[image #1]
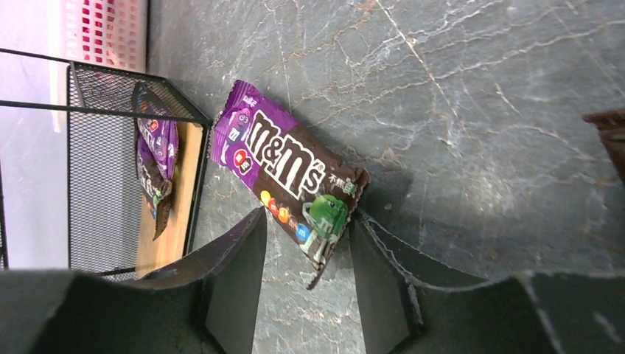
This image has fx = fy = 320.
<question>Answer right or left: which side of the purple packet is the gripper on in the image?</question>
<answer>right</answer>
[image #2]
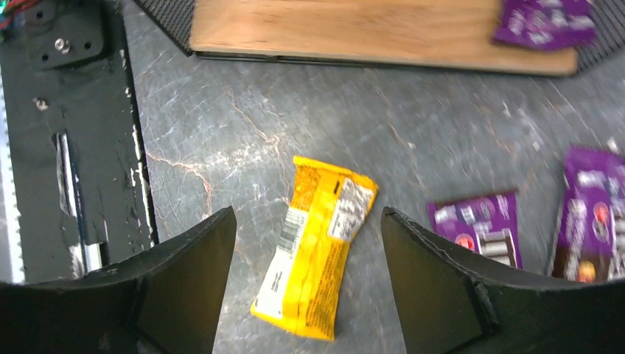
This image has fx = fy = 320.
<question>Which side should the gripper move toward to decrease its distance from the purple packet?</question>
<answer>right</answer>
